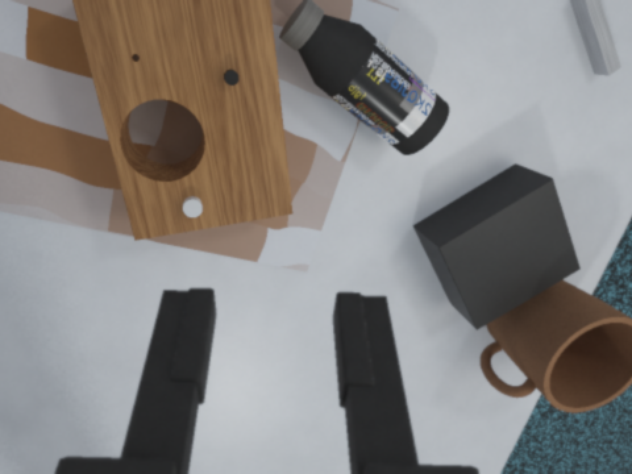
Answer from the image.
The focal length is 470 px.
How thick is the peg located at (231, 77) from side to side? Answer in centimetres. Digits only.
0.9
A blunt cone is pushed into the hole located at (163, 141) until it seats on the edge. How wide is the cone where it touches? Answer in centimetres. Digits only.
5.2
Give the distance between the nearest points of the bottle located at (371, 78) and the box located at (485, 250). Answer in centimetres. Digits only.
7.4
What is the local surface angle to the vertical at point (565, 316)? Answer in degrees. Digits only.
2
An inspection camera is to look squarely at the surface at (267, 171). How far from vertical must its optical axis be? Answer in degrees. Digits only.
0
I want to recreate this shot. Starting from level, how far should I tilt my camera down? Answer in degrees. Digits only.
63
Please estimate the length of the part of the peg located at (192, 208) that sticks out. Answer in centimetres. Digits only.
0.7
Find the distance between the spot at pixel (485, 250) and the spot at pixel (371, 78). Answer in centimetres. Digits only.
16.9
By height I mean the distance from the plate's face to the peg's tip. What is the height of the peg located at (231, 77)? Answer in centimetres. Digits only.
0.7
